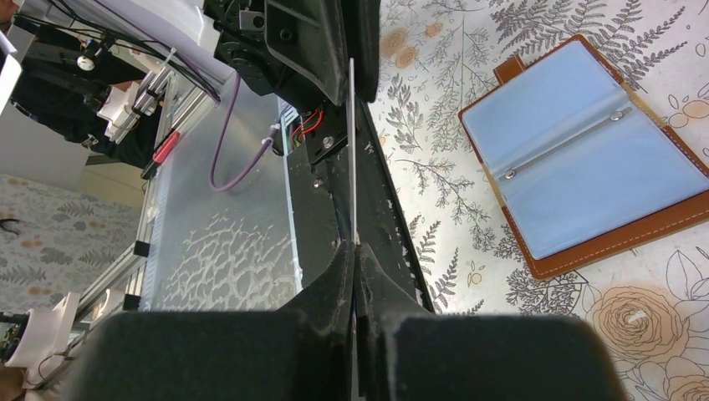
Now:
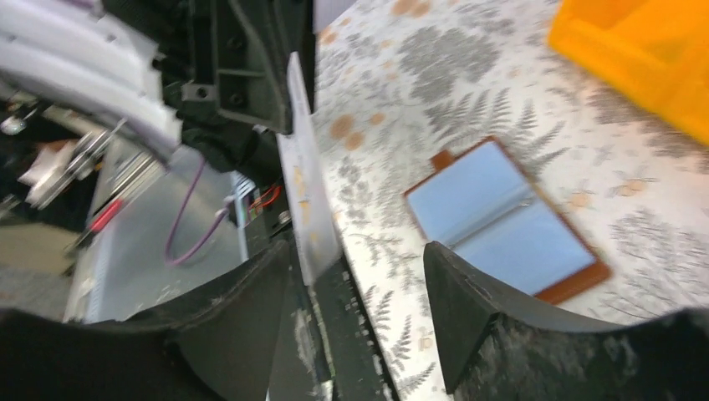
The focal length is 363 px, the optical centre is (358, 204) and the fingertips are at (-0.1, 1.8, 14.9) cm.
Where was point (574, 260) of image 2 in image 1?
[684, 185]
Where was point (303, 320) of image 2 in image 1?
[343, 249]
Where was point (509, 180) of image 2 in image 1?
[597, 89]
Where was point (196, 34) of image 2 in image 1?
out of view
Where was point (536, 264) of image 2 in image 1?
[627, 190]
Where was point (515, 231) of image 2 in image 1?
[599, 151]
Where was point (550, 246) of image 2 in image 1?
[649, 168]
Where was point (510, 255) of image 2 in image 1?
[590, 180]
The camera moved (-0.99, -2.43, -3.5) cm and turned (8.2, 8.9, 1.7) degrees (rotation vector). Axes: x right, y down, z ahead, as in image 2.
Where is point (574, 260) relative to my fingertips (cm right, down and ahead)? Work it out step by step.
Match in image 1: (684, 185)
Lens distortion: small
Corrected for the turn = (684, 185) rotated by (-8.2, -8.9, -1.7) degrees = (594, 229)
Disparity in y = 229 - 260 = -31 px
Pixels from centre = 229 - 204 = 25 px
Depth = (focal length * move down - pixels from centre * move ahead) / disparity = (363 * (-2.43) - 25 * (-3.5)) / (-31) = (-882.09 - (-87.5)) / (-31) = -794.59 / (-31) = 25.6 cm
Right of the camera ≈ 15.5 cm
Down from the camera ≈ 4.0 cm
From the fingertips = (right, down, depth) - fingertips = (15.5, 4.0, 25.6) - (-0.1, 1.8, 14.9) = (15.6, 2.2, 10.7) cm
Between the fingers? no
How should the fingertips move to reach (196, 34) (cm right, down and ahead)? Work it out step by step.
Match in image 1: out of view, so can't triangulate
Depth by eye ≈ 20.8 cm
Right of the camera ≈ -9.4 cm
Down from the camera ≈ -9.9 cm
From the fingertips = (right, down, depth) - fingertips = (-9.4, -9.9, 20.8) - (-0.1, 1.8, 14.9) = (-9.3, -11.7, 5.9) cm
Between the fingers? no
